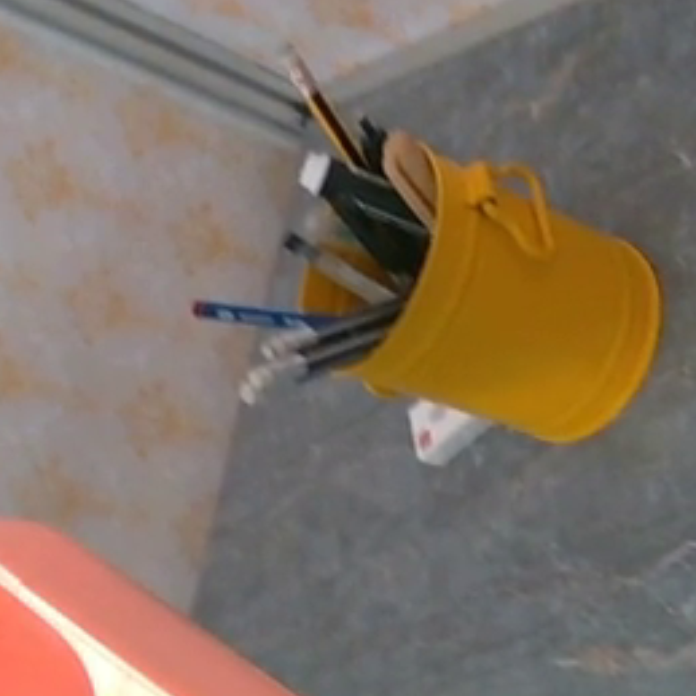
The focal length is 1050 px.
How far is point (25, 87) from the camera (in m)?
0.727
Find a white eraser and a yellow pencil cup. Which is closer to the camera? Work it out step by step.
White eraser: at (444, 433), depth ≈ 50.4 cm
Yellow pencil cup: at (528, 329), depth ≈ 39.4 cm
Depths: 39.4 < 50.4
Closer to the camera: yellow pencil cup
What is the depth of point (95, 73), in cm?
75.4
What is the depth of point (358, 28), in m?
0.691
